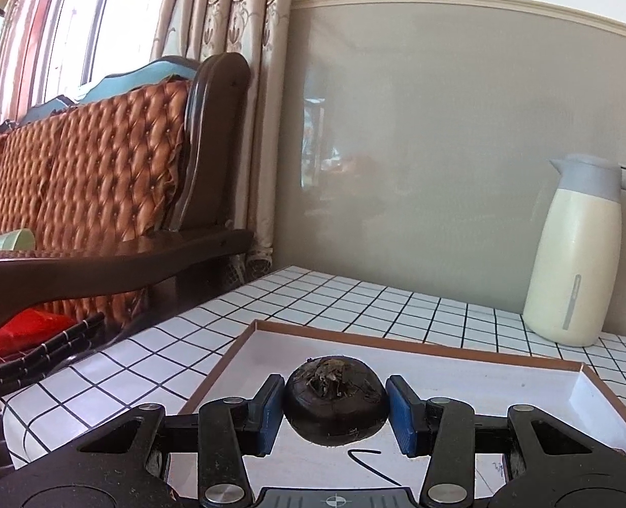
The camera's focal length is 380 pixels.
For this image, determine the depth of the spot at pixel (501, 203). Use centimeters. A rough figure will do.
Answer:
58 cm
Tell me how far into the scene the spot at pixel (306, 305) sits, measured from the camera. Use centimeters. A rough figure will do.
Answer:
53 cm
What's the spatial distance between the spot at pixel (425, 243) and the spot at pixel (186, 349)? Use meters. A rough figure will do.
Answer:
0.44 m
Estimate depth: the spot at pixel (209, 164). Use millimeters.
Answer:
633 mm
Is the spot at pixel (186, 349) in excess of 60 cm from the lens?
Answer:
no
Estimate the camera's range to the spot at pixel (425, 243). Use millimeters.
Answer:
646 mm
